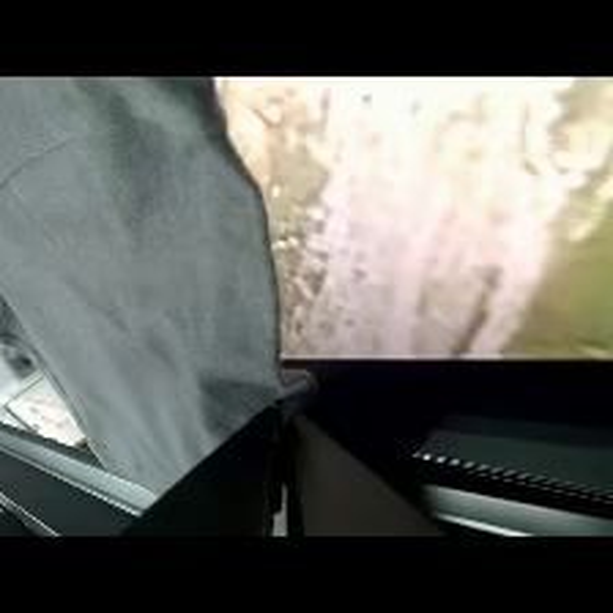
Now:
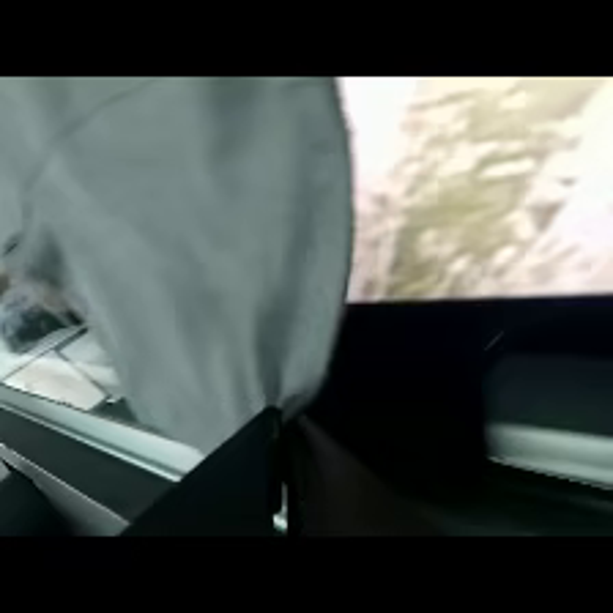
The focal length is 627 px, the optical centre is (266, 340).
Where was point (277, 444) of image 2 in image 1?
on the gripper
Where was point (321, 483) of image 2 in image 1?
on the gripper
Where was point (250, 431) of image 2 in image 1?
on the gripper
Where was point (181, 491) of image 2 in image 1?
on the gripper
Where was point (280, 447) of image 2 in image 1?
on the gripper
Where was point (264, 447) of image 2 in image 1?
on the gripper
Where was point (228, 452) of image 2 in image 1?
on the gripper
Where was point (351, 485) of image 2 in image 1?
on the gripper
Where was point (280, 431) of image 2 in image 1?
on the gripper
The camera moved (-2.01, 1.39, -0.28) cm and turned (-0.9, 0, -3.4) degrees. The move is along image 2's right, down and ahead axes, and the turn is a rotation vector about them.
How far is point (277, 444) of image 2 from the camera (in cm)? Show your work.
In image 1: it moves with the camera, so can't triangulate
Estimated depth ≈ 14.5 cm
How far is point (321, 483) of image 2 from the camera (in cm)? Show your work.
In image 1: it moves with the camera, so can't triangulate
Estimated depth ≈ 11.8 cm
